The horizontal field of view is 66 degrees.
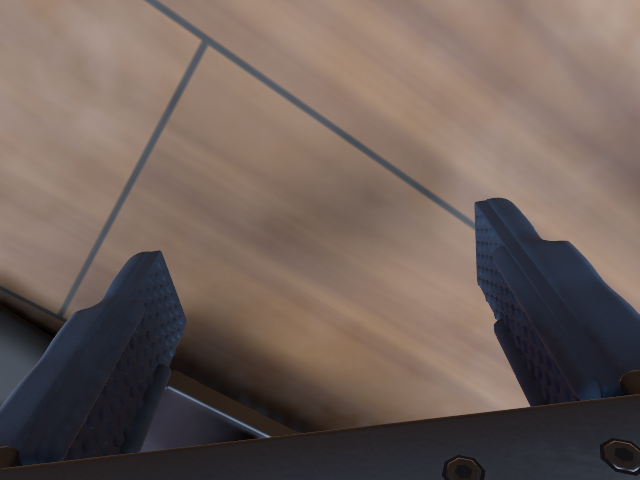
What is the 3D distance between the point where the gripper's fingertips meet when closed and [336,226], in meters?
0.039

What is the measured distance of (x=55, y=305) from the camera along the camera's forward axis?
215 mm

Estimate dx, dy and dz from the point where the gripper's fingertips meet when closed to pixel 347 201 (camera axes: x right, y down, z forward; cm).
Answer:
(1.0, -2.2, 3.1)

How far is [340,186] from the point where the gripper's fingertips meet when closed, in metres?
0.040

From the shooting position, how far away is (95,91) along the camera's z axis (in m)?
0.169

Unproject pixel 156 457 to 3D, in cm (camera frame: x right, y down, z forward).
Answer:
(-2.2, 2.9, 6.6)

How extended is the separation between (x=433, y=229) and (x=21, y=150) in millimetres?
156

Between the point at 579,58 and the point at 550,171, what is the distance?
0.038 m

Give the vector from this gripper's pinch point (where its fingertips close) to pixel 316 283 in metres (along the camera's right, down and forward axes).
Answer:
(-0.002, 0.010, 0.049)

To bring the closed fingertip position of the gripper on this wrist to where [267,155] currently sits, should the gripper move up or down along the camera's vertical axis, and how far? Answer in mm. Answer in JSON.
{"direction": "up", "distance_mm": 38}

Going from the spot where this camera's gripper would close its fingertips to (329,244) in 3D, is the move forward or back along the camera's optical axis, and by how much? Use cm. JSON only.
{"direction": "forward", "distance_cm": 4.0}

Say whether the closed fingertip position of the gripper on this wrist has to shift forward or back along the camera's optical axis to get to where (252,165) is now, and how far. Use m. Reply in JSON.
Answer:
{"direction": "forward", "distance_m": 0.026}

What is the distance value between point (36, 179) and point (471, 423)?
18.3cm

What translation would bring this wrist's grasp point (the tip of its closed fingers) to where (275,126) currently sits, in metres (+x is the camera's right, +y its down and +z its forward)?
(-0.016, -0.048, 0.018)

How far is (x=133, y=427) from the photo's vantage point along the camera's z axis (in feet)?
0.385

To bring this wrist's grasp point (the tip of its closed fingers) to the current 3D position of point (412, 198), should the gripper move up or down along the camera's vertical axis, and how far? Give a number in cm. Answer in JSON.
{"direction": "up", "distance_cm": 2.3}

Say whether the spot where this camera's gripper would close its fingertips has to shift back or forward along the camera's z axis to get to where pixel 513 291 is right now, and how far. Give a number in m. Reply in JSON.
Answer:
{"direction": "back", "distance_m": 0.047}

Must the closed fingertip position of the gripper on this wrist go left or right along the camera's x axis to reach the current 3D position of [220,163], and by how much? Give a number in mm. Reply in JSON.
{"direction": "left", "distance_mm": 37}

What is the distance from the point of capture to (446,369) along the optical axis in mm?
221

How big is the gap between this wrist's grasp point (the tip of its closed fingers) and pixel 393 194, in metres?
0.046
